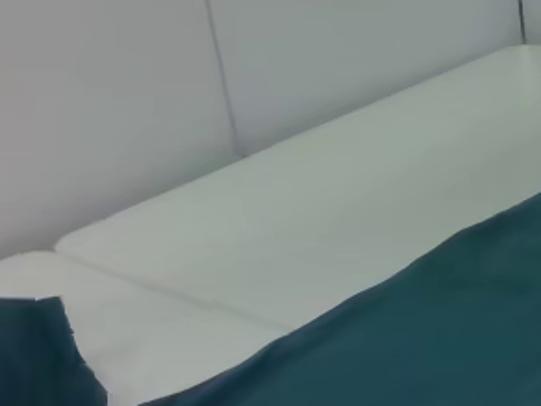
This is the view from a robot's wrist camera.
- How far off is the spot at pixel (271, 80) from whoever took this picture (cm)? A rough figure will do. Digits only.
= 107
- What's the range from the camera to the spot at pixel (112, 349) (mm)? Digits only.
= 707
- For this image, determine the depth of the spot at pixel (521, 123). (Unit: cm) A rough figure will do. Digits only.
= 98
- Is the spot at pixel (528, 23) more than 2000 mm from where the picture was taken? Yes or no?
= no
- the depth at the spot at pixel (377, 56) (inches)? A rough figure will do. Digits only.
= 45
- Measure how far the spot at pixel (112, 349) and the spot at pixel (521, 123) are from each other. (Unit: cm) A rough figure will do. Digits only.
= 45
